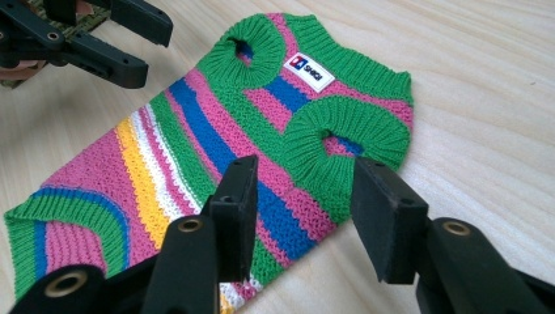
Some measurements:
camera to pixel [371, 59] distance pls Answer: 17.1cm
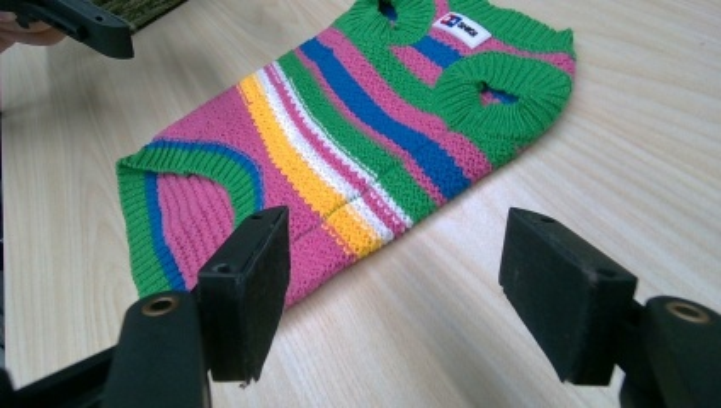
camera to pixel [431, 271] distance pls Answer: 16.3cm
